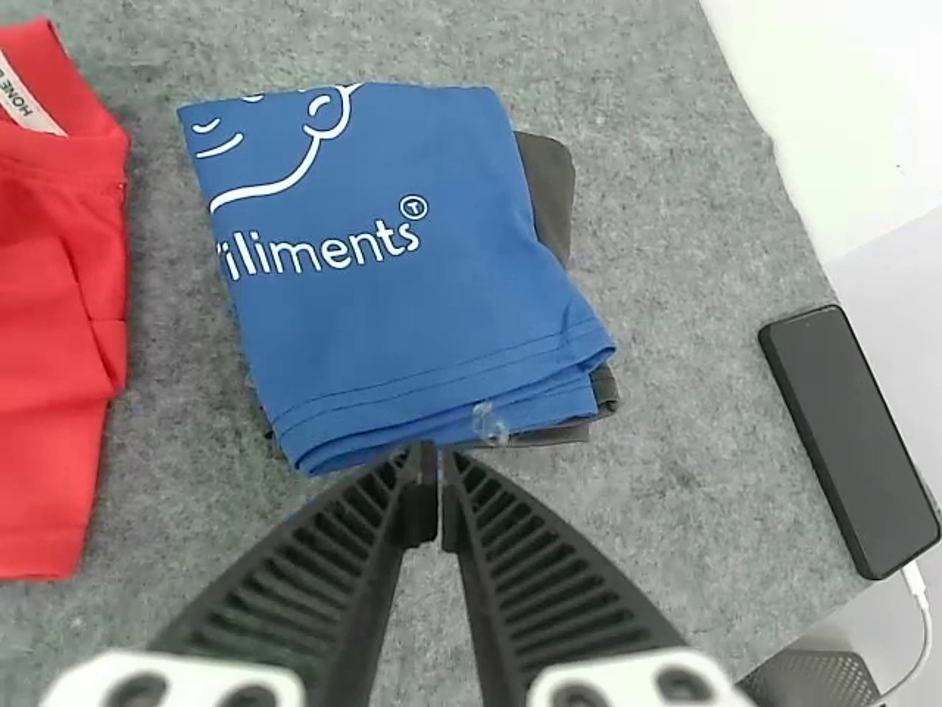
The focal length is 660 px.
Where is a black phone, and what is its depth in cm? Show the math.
Location: (845, 444)
Endpoints: (800, 314), (907, 563)
Span in the image = √((907 − 800)² + (563 − 314)²) = 271 px
Physical span ≈ 16.5 cm
Distance = focal length × physical span ÷ span in the image = 660 × 16.5 ÷ 271 = 40.2 cm
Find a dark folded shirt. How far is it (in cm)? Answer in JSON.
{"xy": [555, 184], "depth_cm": 33.9}
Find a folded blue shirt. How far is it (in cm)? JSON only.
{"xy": [376, 251], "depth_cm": 28.6}
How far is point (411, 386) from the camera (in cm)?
25.9
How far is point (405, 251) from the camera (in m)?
0.29
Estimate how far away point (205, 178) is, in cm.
26.8
